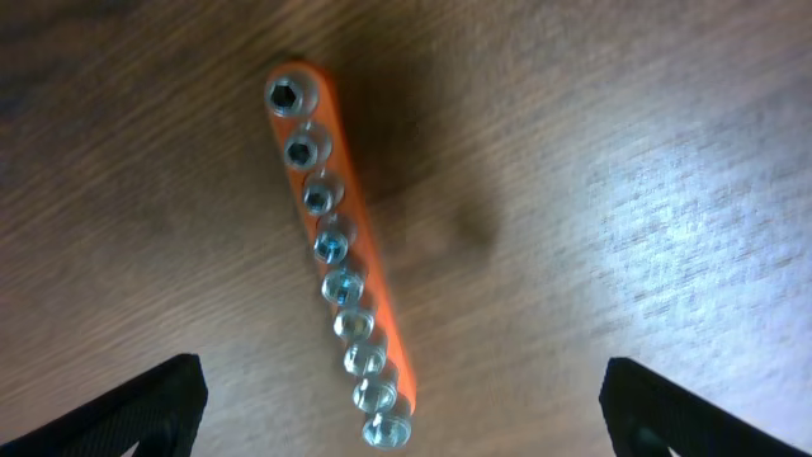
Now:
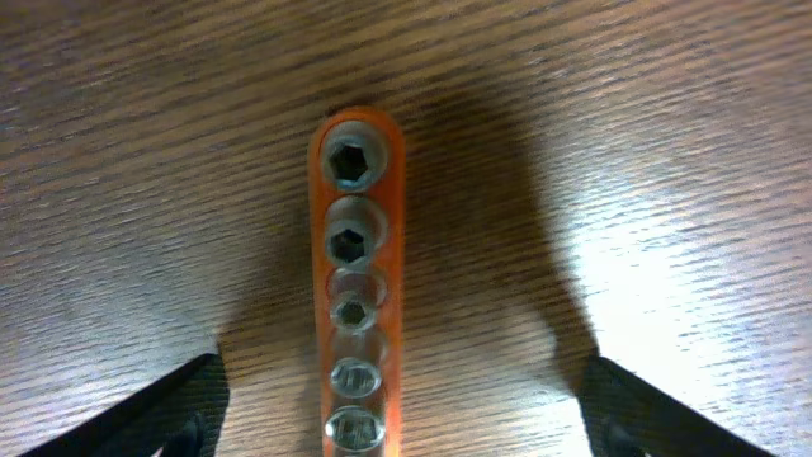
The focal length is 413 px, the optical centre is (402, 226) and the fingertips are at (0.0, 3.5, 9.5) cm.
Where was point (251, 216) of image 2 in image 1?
[247, 159]
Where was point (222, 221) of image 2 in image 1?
[229, 167]
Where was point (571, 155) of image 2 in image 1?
[455, 59]
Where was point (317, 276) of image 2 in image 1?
[294, 186]
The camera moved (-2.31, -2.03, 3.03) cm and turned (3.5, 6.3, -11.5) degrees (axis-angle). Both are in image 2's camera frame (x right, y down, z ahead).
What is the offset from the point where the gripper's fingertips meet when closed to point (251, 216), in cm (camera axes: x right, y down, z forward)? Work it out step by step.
Same point in image 1: (247, 159)
Lens distortion: small
Corrected for the turn = (247, 159) rotated by (-3.5, -6.3, 11.5) degrees = (210, 147)
Shift in y = 147 - 216 = -69 px
Pixels from centre = 147 - 226 = -79 px
Depth = (focal length * move down - pixels from centre * move ahead) / shift = (413 * (-2.03) - (-79) * 3.03) / (-69) = (-838.39 - (-239.37)) / (-69) = -599.02 / (-69) = 8.7 cm
Right of the camera = (x - centre x) * depth / focal length = (251 - 402) * 8.7 / 413 = -3.2 cm
Down from the camera = (y - centre y) * depth / focal length = (216 - 226) * 8.7 / 413 = -0.2 cm
From the fingertips = (right, down, depth) - fingertips = (-3.2, -0.2, 8.7) - (0.0, 3.5, 9.5) = (-3.2, -3.7, -0.8) cm
If I closed now, would that point be between the fingertips? no
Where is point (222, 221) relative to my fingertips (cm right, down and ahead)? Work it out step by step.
Same point in image 1: (229, 167)
Lens distortion: small
Corrected for the turn = (229, 167) rotated by (-3.5, -6.3, 11.5) degrees = (189, 151)
Shift in y = 151 - 221 = -70 px
Pixels from centre = 151 - 226 = -75 px
Depth = (focal length * move down - pixels from centre * move ahead) / shift = (413 * (-2.03) - (-75) * 3.03) / (-70) = (-838.39 - (-227.25)) / (-70) = -611.14 / (-70) = 8.7 cm
Right of the camera = (x - centre x) * depth / focal length = (222 - 402) * 8.7 / 413 = -3.8 cm
Down from the camera = (y - centre y) * depth / focal length = (221 - 226) * 8.7 / 413 = -0.1 cm
From the fingertips = (right, down, depth) - fingertips = (-3.8, -0.1, 8.7) - (0.0, 3.5, 9.5) = (-3.8, -3.6, -0.8) cm
If I closed now, would that point be between the fingertips? no
